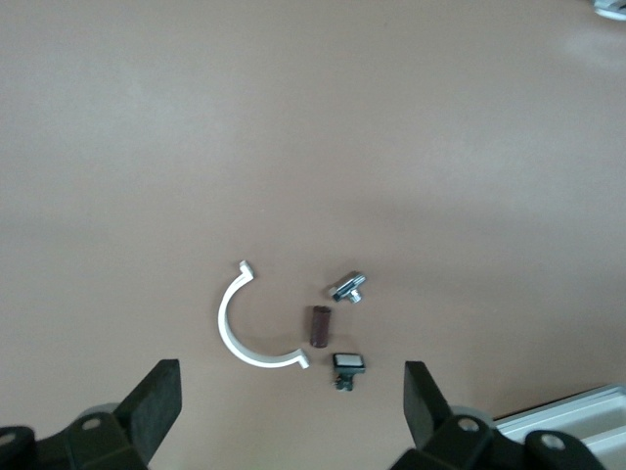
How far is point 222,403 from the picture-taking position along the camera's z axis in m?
0.635

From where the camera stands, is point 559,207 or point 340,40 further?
point 559,207

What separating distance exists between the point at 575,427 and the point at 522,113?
1.863ft

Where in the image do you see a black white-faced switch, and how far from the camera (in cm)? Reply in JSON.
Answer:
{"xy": [349, 365], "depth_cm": 61.0}

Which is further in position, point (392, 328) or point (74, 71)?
point (392, 328)

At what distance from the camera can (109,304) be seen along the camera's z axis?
58.2 centimetres

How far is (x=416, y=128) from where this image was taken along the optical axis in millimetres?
572

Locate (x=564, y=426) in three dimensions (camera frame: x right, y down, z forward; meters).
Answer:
(0.452, 0.340, 0.683)

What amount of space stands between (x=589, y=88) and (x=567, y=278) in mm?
309

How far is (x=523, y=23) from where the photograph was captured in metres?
0.555

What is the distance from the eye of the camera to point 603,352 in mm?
687

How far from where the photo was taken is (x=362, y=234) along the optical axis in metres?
0.598

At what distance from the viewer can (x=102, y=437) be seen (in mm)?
101

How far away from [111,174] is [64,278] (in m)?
0.176

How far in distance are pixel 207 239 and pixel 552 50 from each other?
593 mm

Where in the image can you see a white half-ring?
(223, 326)

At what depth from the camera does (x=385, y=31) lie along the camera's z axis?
53.9cm

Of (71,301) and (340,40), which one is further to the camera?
(71,301)

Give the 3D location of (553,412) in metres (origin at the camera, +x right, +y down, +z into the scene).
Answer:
(0.427, 0.312, 0.676)
